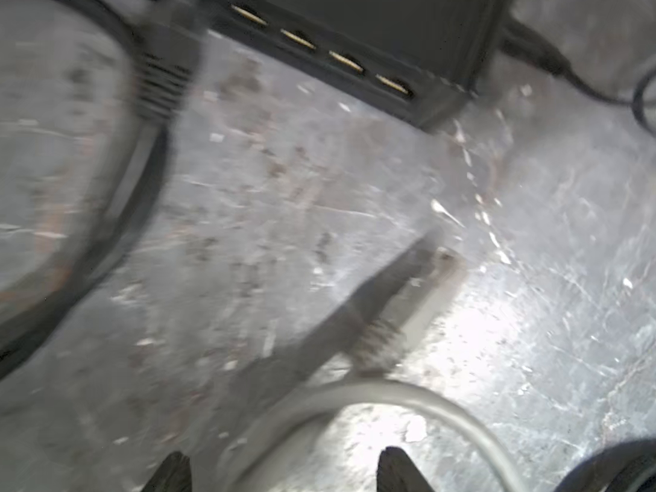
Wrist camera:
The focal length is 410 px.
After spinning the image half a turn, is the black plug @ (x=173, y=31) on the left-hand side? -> no
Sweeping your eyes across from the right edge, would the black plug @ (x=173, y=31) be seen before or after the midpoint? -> after
